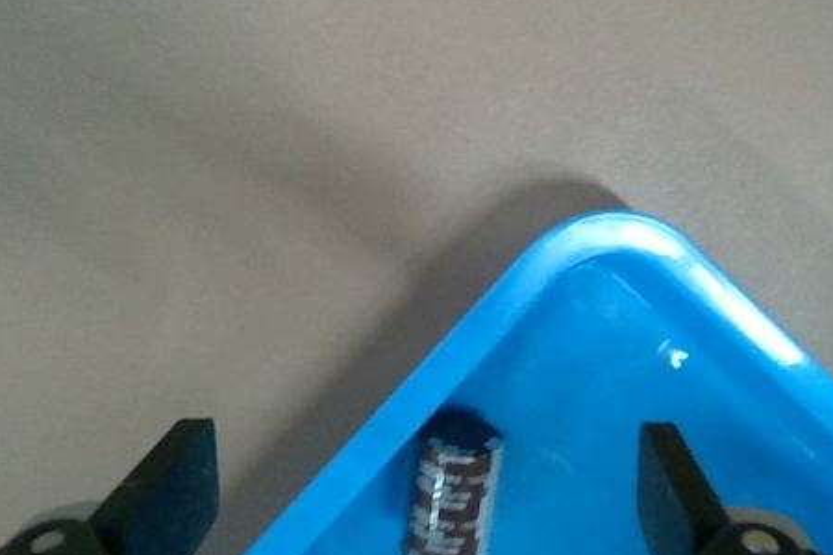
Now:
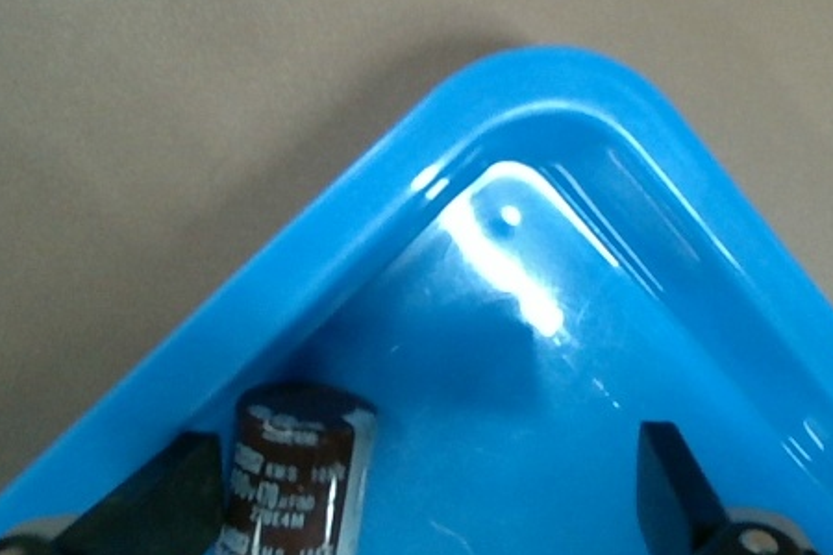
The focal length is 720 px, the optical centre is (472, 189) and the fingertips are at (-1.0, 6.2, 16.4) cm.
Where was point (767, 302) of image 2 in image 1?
[764, 360]
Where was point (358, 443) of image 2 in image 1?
[494, 458]
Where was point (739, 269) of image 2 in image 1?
[743, 339]
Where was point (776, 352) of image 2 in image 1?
[775, 386]
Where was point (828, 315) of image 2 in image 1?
[808, 364]
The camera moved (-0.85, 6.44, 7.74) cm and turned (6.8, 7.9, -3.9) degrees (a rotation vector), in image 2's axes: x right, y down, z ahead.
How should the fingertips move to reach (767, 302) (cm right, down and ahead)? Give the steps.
In image 1: (764, 360)
Lens distortion: small
With the camera's turn undone = (764, 360) rotated by (-6.8, -7.9, 3.9) degrees = (647, 460)
Disparity in y = 460 - 302 = 158 px
Pixels from centre = 460 - 189 = 271 px
Depth = (focal length × move down - pixels from centre × move ahead) / disparity = (720 × 6.44 - 271 × 7.74) / 158 = (4636.8 - 2097.54) / 158 = 2539.26 / 158 = 16.1 cm
Right of the camera = (x - centre x) × depth / focal length = (767 - 472) × 16.1 / 720 = 6.6 cm
Down from the camera = (y - centre y) × depth / focal length = (302 - 189) × 16.1 / 720 = 2.5 cm
Offset = (right, down, depth) - fingertips = (6.6, 2.5, 16.1) - (-1.0, 6.2, 16.4) = (7.6, -3.7, -0.3) cm
Between the fingers? no
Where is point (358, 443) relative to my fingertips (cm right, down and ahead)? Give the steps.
In image 1: (494, 458)
Lens distortion: small
With the camera's turn undone = (494, 458) rotated by (-6.8, -7.9, 3.9) degrees = (370, 560)
Disparity in y = 560 - 443 = 117 px
Pixels from centre = 560 - 189 = 371 px
Depth = (focal length × move down - pixels from centre × move ahead) / disparity = (720 × 6.44 - 371 × 7.74) / 117 = (4636.8 - 2871.54) / 117 = 1765.26 / 117 = 15.1 cm
Right of the camera = (x - centre x) × depth / focal length = (358 - 472) × 15.1 / 720 = -2.4 cm
Down from the camera = (y - centre y) × depth / focal length = (443 - 189) × 15.1 / 720 = 5.3 cm
Offset = (right, down, depth) - fingertips = (-2.4, 5.3, 15.1) - (-1.0, 6.2, 16.4) = (-1.4, -0.9, -1.3) cm
Between the fingers? maybe
